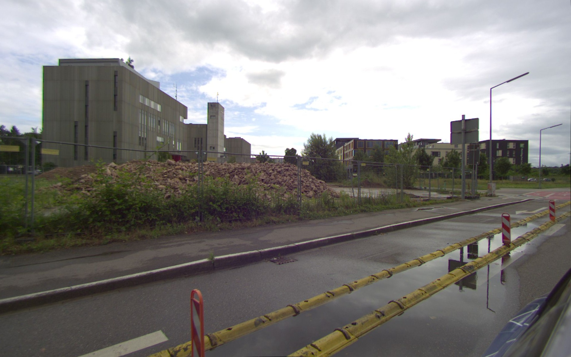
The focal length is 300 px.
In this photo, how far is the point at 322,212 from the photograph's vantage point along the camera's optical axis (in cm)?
1025

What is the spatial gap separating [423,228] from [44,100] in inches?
3173

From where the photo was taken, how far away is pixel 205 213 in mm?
7878

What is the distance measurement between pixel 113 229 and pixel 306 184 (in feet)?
42.1

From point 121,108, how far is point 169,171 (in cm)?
5624

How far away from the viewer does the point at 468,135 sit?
18349 millimetres

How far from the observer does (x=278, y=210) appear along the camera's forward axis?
9.44m

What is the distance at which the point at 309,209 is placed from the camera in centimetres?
1012

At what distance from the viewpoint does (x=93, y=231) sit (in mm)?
6337

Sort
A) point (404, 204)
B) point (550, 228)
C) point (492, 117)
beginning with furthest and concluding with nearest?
point (492, 117)
point (404, 204)
point (550, 228)

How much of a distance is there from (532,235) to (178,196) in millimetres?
9252

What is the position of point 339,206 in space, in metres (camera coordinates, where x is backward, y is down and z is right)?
(-11.32, 1.15, 2.20)

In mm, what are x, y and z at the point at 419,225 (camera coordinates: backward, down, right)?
(-9824, 1597, 4574)

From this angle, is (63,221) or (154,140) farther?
(154,140)

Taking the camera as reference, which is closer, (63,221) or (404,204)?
(63,221)

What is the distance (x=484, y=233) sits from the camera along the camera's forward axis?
7.76 m

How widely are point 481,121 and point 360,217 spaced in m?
12.9

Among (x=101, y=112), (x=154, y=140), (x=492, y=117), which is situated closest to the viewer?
(x=492, y=117)

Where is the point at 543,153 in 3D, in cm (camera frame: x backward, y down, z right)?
(-4251, -303, 3773)

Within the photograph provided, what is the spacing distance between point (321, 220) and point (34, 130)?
89.8 meters

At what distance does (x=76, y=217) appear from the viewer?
6.29 metres

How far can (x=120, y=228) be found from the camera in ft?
21.6
